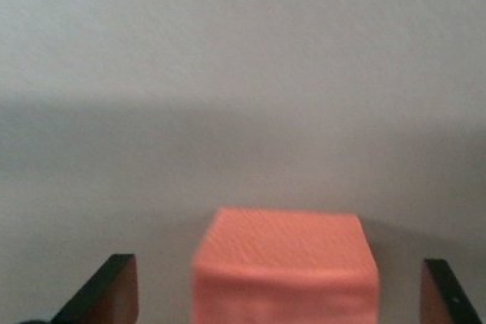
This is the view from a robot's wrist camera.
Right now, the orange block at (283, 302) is 1.4cm from the gripper tips.
